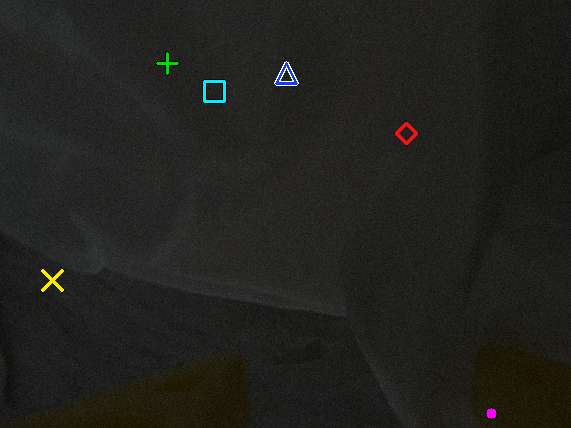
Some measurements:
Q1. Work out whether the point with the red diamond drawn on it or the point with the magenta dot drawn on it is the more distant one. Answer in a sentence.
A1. It's the point with the red diamond drawn on it.

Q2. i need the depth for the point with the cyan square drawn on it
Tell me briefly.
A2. It's 157 millimetres away.

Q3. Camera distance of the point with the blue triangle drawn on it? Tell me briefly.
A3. Somewhere near 142 millimetres.

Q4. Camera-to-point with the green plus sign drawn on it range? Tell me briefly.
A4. Close to 163 millimetres.

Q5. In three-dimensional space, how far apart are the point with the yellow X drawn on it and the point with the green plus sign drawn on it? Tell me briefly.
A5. About 142 millimetres.

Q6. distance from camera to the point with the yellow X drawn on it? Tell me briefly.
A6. Somewhere near 267 millimetres.

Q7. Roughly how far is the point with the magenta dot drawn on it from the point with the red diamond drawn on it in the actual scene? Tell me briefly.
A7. It's about 65 millimetres.

